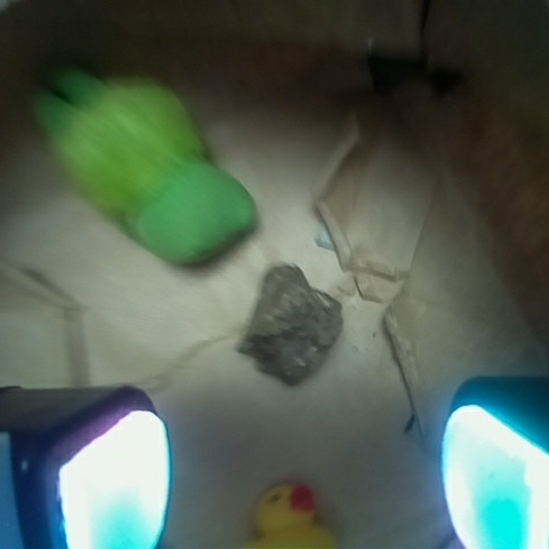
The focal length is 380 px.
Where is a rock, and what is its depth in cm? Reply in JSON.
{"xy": [289, 324], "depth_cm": 12.9}
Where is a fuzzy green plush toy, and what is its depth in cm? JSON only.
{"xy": [149, 172], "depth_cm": 10.9}
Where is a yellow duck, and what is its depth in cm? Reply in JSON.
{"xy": [288, 518], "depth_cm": 12.0}
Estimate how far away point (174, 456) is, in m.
0.13
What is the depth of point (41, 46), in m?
0.10
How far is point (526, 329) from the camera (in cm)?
14.4
